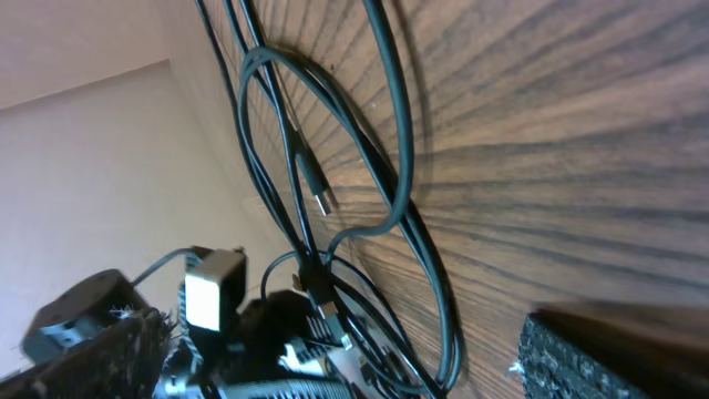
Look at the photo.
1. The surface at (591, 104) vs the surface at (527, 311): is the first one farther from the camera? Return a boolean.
False
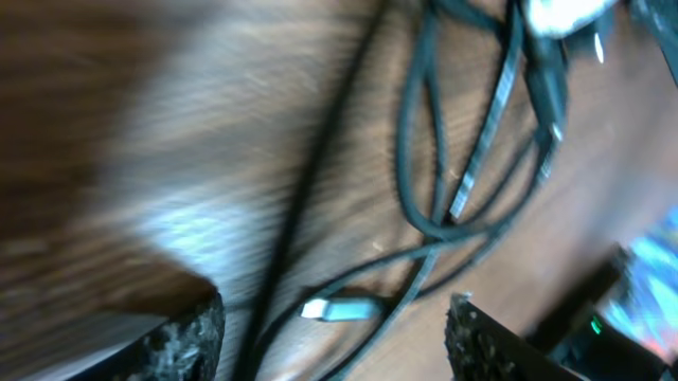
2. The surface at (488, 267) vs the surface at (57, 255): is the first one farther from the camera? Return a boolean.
True
